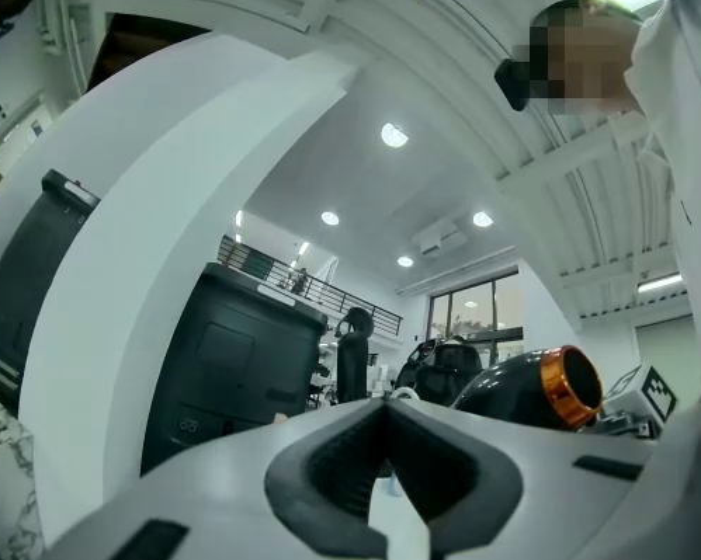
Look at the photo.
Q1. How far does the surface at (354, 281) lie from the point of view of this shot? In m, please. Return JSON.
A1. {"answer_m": 7.247}

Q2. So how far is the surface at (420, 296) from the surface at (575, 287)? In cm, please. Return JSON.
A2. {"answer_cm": 547.2}

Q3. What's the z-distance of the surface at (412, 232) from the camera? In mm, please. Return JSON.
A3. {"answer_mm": 5747}

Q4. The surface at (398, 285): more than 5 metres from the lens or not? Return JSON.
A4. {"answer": true}

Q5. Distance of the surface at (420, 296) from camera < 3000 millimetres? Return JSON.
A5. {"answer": false}

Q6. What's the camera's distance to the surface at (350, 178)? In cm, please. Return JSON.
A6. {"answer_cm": 488.0}

